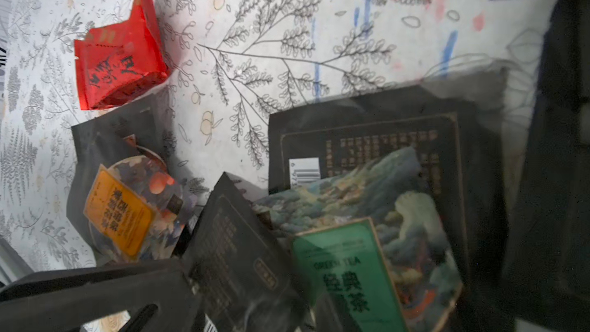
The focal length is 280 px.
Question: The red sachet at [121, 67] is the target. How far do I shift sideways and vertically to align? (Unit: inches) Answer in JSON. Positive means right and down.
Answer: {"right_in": -3.6, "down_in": -2.1}

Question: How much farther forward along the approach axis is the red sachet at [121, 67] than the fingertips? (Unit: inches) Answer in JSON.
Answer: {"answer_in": 4.7}

